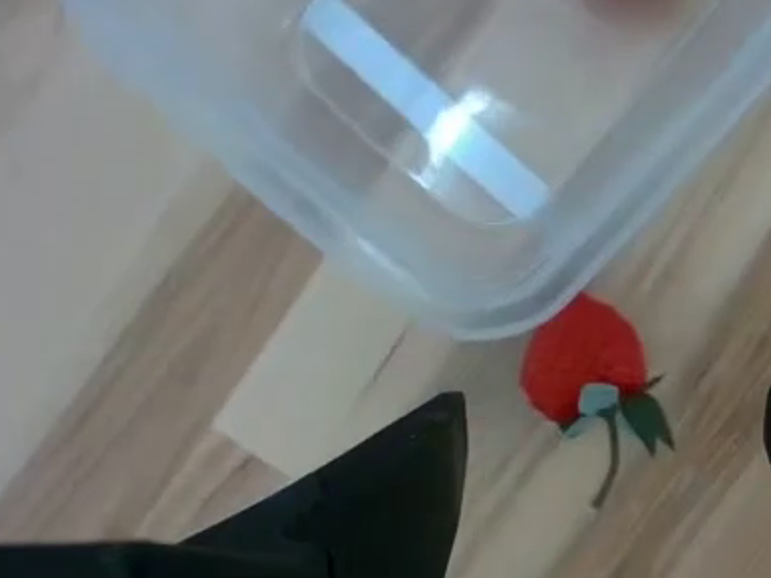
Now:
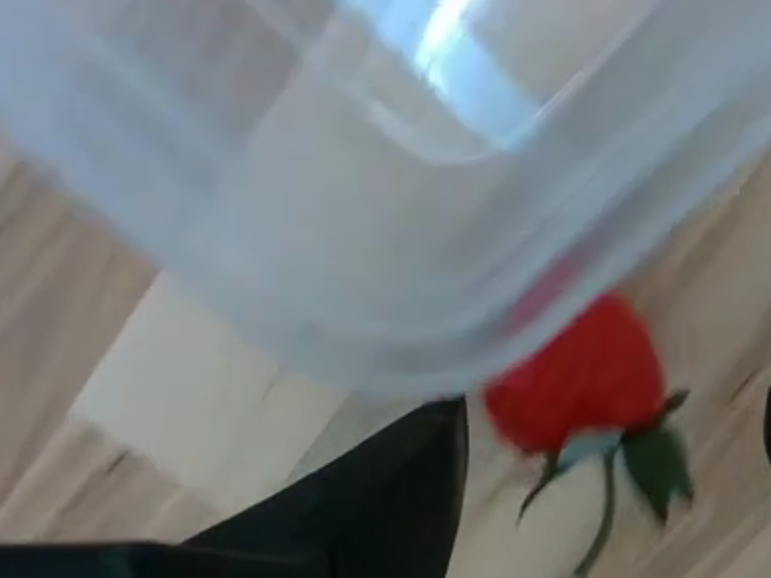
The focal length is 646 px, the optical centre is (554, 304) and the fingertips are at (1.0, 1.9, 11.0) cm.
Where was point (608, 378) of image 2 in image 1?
[608, 355]
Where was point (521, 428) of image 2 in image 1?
[547, 394]
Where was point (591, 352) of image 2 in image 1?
[593, 337]
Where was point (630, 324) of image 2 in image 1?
[618, 327]
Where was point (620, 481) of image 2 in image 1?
[621, 429]
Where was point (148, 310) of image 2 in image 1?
[288, 327]
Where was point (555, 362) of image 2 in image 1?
[569, 346]
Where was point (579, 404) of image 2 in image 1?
[588, 374]
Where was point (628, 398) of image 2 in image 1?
[624, 369]
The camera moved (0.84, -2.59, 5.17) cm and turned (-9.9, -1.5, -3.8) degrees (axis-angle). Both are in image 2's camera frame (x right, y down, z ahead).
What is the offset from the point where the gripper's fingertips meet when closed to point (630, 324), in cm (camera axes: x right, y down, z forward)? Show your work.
Same point in image 1: (618, 327)
Lens distortion: small
Without the rotation = (618, 327) rotated by (9.9, 1.5, 3.8) degrees = (638, 220)
Parallax in y = 220 - 324 = -104 px
Pixels from centre = 220 - 304 = -84 px
Depth = (focal length * move down - pixels from centre * move ahead) / parallax = (646 * (-2.59) - (-84) * 5.17) / (-104) = (-1673.14 - (-434.28)) / (-104) = -1238.86 / (-104) = 11.9 cm
Right of the camera = (x - centre x) * depth / focal length = (630 - 554) * 11.9 / 646 = 1.4 cm
Down from the camera = (y - centre y) * depth / focal length = (324 - 304) * 11.9 / 646 = 0.4 cm
Offset = (right, down, depth) - fingertips = (1.4, 0.4, 11.9) - (1.0, 1.9, 11.0) = (0.4, -1.5, 0.9) cm
Between the fingers? maybe
